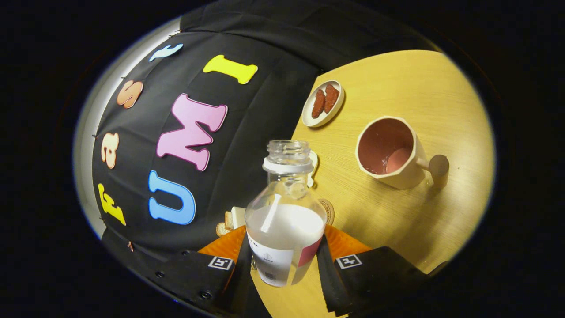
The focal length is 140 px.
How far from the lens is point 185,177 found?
0.558m

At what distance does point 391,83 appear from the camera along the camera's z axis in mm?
220

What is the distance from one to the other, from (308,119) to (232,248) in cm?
50.0

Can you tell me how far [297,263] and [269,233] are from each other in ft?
0.148

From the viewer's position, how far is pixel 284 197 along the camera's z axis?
93mm

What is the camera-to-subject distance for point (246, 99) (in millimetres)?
617

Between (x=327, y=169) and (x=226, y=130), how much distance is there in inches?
19.40

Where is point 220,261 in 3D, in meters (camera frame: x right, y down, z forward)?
(-0.041, 0.068, 0.063)

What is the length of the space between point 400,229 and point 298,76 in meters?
0.907

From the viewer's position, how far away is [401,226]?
0.146 meters

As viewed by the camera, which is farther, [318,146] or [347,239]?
[318,146]

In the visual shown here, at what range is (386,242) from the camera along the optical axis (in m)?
0.153

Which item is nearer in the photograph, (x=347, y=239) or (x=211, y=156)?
(x=347, y=239)

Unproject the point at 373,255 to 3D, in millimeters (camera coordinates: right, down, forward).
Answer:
(55, 66, 61)

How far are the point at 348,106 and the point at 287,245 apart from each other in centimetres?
40.9

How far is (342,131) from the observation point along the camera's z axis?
13.76 inches

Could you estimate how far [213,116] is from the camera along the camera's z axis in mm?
574

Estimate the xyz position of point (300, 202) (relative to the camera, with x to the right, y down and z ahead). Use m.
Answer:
(0.009, 0.029, 0.093)

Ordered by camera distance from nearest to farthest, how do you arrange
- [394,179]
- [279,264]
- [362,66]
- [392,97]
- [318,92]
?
[279,264] → [394,179] → [392,97] → [362,66] → [318,92]

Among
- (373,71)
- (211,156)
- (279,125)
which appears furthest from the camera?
(279,125)

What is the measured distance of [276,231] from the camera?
84 mm

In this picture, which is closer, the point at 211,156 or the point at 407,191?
the point at 407,191

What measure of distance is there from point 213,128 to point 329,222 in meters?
0.618
